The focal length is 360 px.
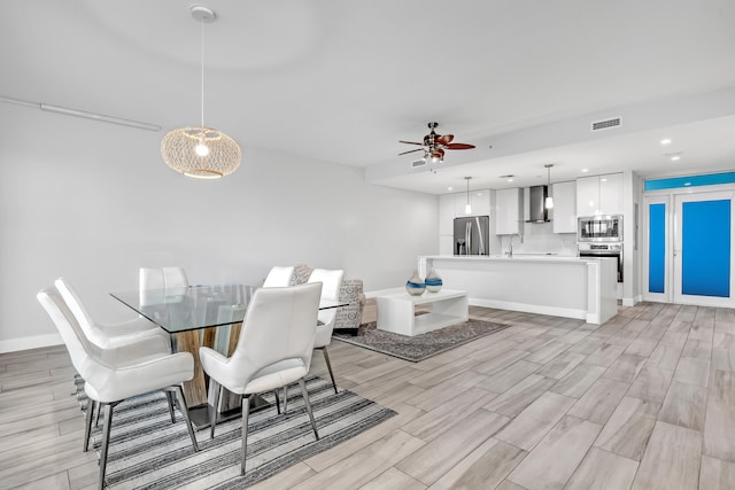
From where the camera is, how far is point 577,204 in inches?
278

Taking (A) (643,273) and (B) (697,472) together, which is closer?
(B) (697,472)

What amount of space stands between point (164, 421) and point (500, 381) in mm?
2579

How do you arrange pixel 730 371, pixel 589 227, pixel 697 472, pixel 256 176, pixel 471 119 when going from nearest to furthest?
pixel 697 472
pixel 730 371
pixel 471 119
pixel 256 176
pixel 589 227

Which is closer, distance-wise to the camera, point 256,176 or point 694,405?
point 694,405

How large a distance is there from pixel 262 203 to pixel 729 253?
26.6 feet

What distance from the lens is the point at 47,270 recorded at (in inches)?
162

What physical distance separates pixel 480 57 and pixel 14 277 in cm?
533

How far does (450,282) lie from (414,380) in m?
4.00

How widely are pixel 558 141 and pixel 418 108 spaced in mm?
2018

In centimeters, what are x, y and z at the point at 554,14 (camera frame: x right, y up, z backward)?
(130, 161, -249)

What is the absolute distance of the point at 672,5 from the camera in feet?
7.87

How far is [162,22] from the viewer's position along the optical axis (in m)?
2.57

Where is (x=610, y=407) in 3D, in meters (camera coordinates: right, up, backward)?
(1.74, -1.17, -2.56)

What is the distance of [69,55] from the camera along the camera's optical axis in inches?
119

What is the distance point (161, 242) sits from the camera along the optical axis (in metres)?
4.84

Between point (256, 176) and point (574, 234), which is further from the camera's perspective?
point (574, 234)

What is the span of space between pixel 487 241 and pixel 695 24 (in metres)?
6.00

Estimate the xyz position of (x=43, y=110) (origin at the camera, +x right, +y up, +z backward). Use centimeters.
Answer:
(-371, 153, -409)

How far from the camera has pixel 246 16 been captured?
98.7 inches

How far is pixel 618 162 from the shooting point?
18.7 feet

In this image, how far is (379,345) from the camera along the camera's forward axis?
4090 mm

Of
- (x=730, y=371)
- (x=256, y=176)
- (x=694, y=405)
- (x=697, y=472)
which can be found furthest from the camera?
(x=256, y=176)
